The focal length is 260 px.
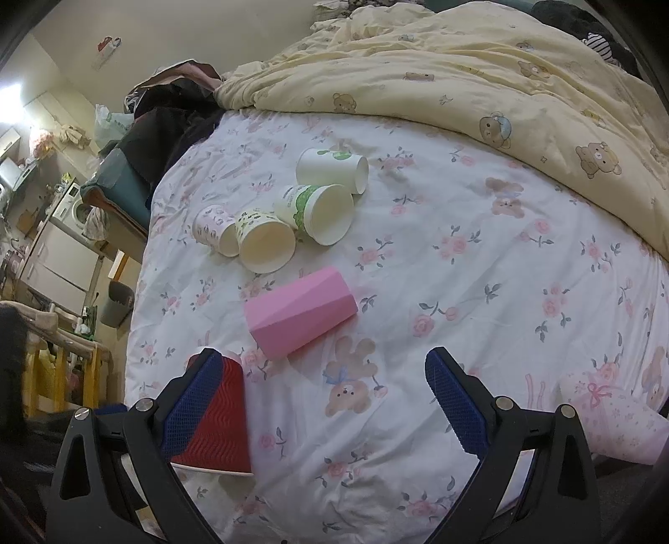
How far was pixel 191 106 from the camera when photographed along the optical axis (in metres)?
0.837

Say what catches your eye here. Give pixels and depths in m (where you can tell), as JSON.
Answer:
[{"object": "pink faceted cup", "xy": [299, 318], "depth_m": 0.220}, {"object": "pink patterned cup", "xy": [215, 229], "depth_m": 0.325}, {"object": "yellow bear-print duvet", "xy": [481, 75]}]

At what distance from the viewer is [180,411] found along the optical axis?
70mm

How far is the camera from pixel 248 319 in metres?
0.221

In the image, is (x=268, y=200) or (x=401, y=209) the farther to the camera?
(x=268, y=200)

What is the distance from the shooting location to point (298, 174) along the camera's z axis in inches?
12.69

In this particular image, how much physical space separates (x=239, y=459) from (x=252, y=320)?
0.135 m

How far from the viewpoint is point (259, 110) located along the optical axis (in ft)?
2.072

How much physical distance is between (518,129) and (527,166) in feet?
0.164

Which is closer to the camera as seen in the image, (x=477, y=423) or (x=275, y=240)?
(x=477, y=423)

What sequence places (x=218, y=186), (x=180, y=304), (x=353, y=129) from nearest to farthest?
(x=180, y=304) < (x=353, y=129) < (x=218, y=186)

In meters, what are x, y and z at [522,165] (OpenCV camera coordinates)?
(0.257, -0.146, 0.236)

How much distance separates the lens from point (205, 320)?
32.4 cm

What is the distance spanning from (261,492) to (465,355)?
229 mm

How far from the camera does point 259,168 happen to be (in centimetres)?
46.0

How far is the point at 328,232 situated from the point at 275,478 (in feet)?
0.883

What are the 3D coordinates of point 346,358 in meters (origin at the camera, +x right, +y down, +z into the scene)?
(0.022, 0.075, 0.235)

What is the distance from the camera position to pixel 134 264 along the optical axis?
150.4 cm
